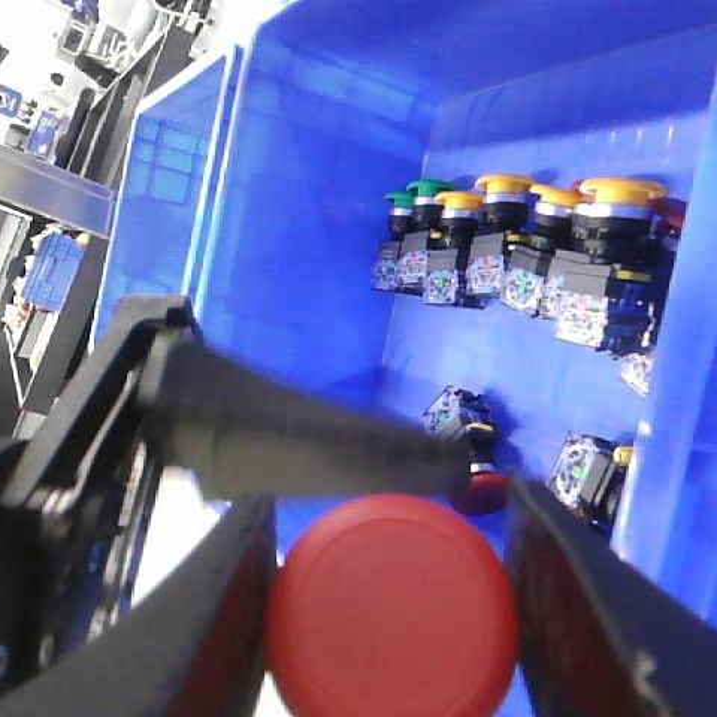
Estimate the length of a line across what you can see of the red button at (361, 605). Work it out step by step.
Real size ~ 3.3 cm
Edge pixels: (269, 605), (514, 605)
Size in pixels = 514 - 269 = 245 px
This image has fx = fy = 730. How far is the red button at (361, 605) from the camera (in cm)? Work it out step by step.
Depth = focal length * real size / size in pixels = 730 * 3.3 / 245 = 9.8 cm
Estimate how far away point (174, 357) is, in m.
0.17
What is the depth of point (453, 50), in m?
0.47
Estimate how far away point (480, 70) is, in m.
0.49
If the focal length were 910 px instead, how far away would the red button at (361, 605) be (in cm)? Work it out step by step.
Depth = focal length * real size / size in pixels = 910 * 3.3 / 245 = 12.3 cm
